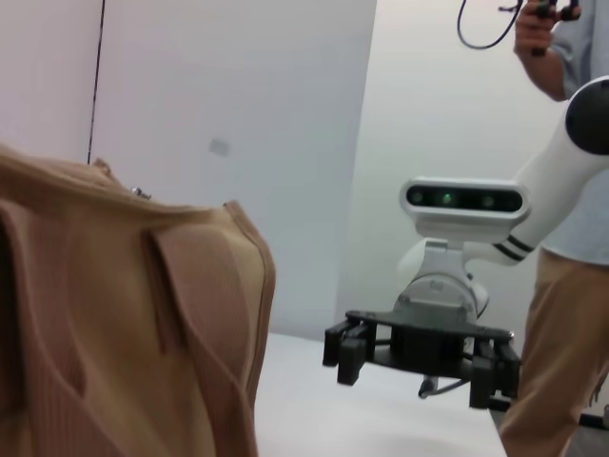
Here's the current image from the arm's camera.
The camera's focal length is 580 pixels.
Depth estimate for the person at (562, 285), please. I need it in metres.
Roughly 1.299 m.
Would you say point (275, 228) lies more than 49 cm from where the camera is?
yes
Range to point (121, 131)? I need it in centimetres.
Looks like 94.5 cm.
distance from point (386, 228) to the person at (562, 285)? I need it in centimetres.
roughly 85.8 cm
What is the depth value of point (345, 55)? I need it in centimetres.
It's roughly 88.5 cm from the lens.
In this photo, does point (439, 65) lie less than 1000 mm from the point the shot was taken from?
no
